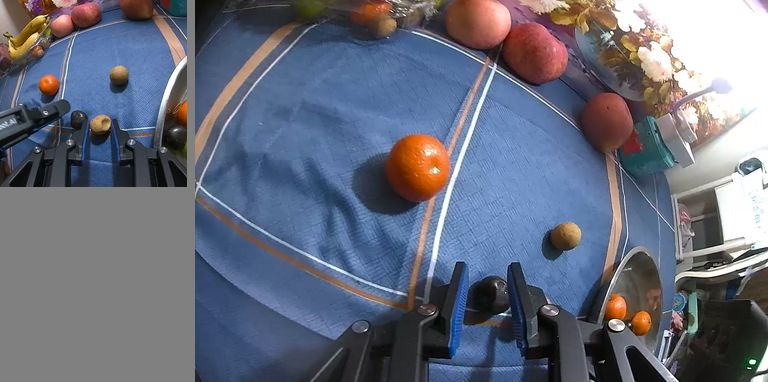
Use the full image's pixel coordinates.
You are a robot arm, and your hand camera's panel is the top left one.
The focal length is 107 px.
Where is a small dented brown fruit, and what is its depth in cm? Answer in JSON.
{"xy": [100, 124], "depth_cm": 11.9}
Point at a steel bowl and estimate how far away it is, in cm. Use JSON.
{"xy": [165, 93], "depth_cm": 9.3}
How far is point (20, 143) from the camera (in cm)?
19.2
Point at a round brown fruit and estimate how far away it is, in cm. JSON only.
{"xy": [119, 75], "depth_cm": 13.2}
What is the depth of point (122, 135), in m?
0.090
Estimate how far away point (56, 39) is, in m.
0.273
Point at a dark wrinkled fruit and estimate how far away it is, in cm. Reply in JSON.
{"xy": [78, 119], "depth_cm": 13.7}
